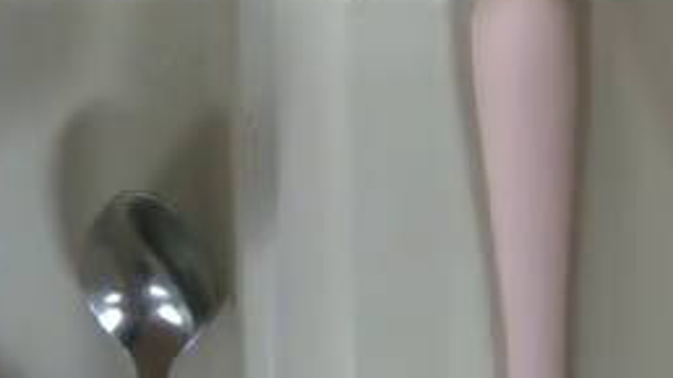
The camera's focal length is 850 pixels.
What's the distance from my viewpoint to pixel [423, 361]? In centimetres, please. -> approx. 18.6 cm
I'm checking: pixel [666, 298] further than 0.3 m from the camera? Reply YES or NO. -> NO
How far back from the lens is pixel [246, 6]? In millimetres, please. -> approx. 144 mm
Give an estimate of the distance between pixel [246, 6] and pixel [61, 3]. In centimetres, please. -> approx. 6.1 cm
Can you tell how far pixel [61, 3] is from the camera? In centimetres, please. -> approx. 18.6 cm
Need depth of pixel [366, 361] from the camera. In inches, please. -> approx. 7.4 in
